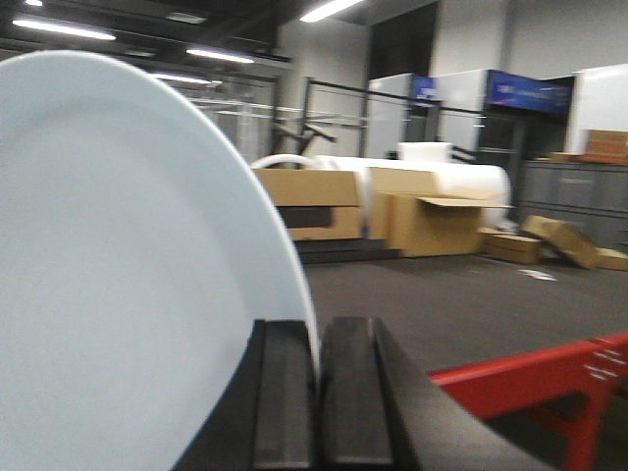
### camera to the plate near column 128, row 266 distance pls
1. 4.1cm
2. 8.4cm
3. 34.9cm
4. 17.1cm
4

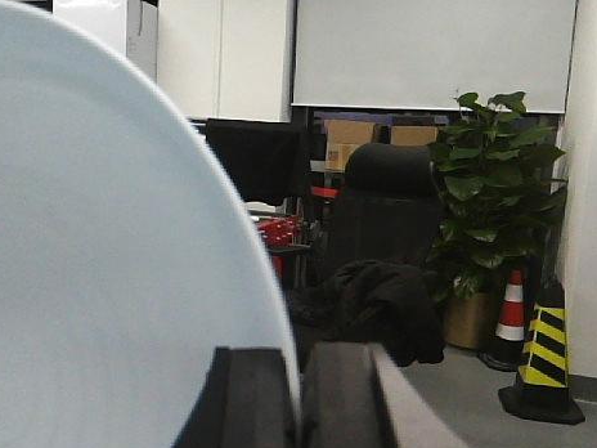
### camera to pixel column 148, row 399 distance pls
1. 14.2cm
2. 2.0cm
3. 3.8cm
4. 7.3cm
1

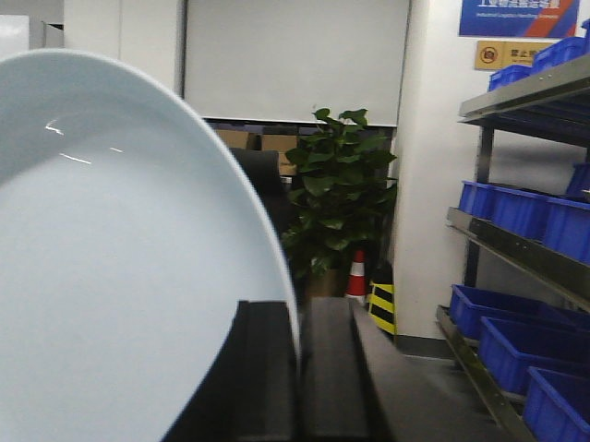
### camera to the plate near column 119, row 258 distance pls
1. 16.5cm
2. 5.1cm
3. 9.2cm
1

